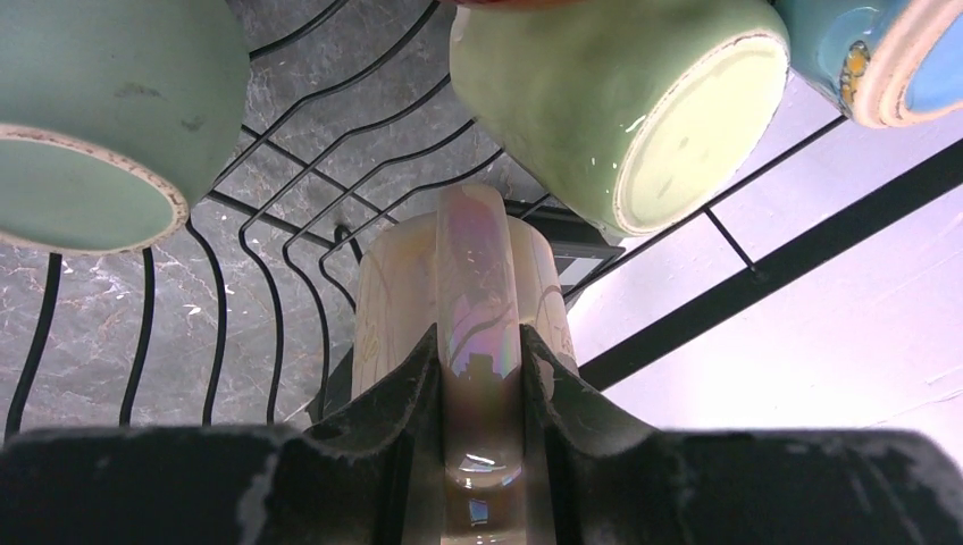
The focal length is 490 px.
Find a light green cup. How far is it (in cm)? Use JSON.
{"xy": [620, 90], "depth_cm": 13.1}
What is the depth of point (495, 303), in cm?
12.2
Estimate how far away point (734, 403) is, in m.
0.454
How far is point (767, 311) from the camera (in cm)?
40.7
